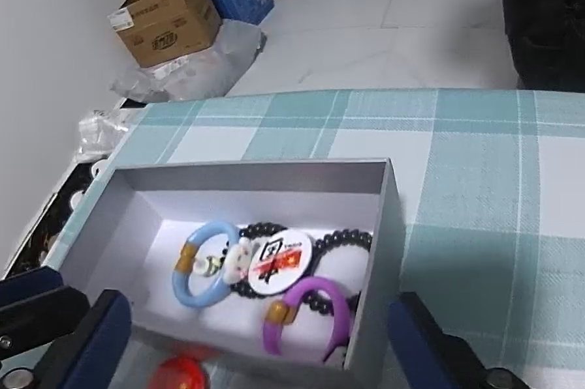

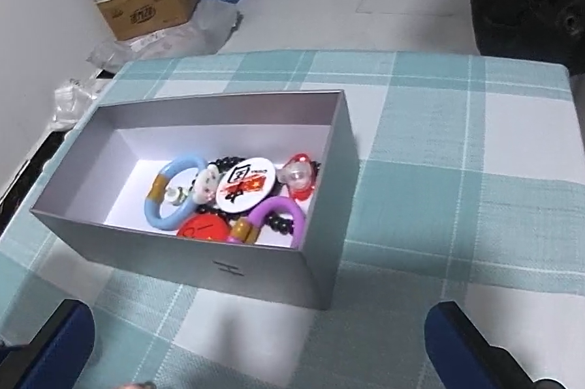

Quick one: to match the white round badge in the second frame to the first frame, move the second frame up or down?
down
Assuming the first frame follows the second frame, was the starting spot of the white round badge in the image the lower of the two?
no
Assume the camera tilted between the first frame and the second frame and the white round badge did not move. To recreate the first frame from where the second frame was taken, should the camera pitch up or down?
up
